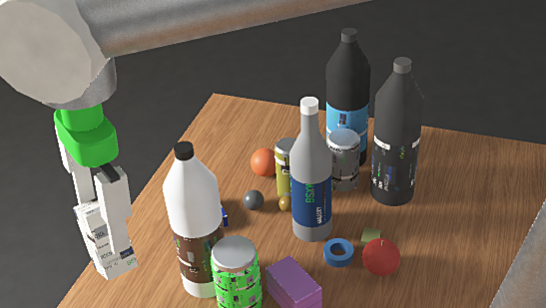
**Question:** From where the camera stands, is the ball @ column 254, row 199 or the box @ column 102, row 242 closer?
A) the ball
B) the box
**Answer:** B

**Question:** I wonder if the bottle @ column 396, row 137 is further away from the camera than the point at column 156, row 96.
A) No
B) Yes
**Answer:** A

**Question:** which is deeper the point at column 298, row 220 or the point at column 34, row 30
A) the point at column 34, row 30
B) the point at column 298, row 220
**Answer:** B

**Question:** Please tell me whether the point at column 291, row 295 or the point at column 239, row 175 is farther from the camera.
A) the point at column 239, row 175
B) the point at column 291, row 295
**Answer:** A

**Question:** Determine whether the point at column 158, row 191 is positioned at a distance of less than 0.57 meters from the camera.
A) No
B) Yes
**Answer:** A

